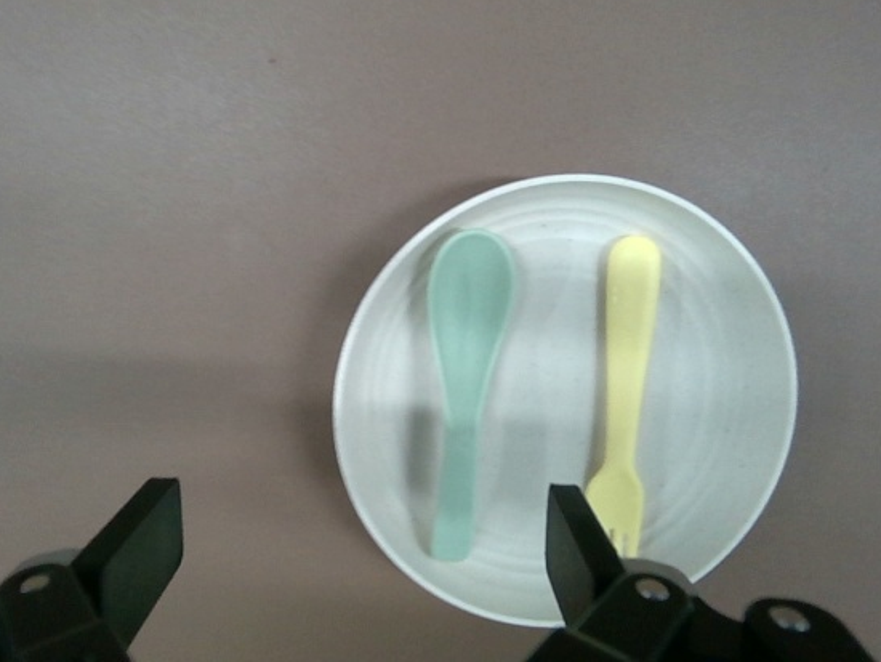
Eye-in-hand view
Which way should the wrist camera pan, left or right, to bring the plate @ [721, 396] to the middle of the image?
right
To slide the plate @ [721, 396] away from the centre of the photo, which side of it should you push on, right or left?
left
